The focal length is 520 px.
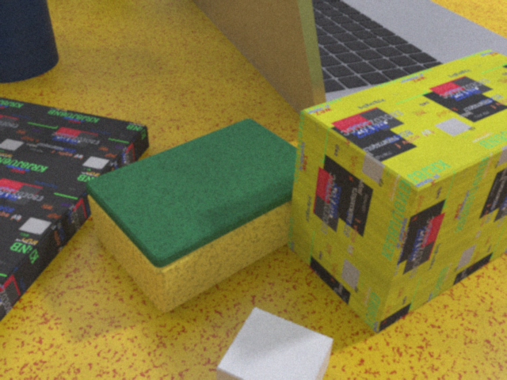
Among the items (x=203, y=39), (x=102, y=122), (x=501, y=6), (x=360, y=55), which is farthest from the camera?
(x=501, y=6)

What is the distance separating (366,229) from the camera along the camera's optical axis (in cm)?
19.9

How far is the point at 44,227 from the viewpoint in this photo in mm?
240

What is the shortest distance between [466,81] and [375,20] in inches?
10.62

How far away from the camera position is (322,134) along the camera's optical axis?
202 mm

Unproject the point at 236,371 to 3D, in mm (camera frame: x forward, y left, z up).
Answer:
(180, 6, -63)

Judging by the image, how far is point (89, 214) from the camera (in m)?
0.270

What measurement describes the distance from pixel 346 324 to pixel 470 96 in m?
0.111

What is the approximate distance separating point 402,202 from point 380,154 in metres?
0.019

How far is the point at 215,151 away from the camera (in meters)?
0.260

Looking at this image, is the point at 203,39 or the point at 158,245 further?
the point at 203,39

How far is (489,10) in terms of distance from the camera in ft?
1.794

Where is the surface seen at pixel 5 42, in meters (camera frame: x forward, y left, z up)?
(0.368, 0.177, 0.105)

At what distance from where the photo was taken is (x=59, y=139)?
298 mm

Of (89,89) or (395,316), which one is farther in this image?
(89,89)

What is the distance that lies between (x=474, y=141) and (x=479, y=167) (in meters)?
0.012

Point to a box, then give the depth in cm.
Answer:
[404, 186], 17.4 cm

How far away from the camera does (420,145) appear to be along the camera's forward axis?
0.625ft
